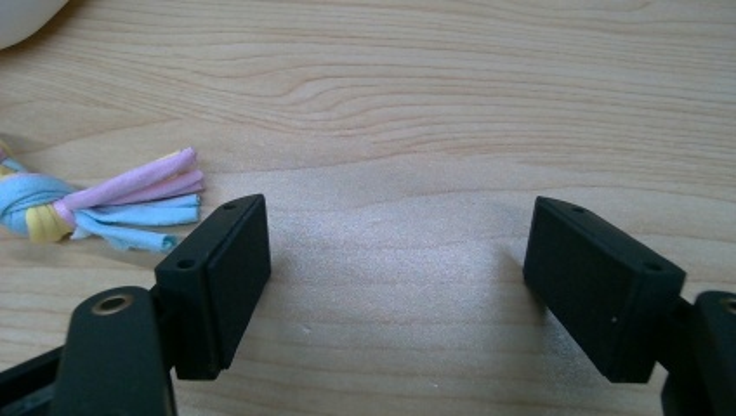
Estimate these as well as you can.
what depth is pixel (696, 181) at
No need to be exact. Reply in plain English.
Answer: Measured from the camera, pixel (696, 181) is 12 cm away.
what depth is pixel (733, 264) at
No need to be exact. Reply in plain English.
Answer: Measured from the camera, pixel (733, 264) is 11 cm away.
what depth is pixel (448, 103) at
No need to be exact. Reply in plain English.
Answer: Measured from the camera, pixel (448, 103) is 13 cm away.
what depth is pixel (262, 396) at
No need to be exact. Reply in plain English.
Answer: Measured from the camera, pixel (262, 396) is 9 cm away.
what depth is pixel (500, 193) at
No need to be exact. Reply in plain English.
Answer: Measured from the camera, pixel (500, 193) is 12 cm away.
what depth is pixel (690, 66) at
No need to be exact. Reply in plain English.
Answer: Measured from the camera, pixel (690, 66) is 14 cm away.
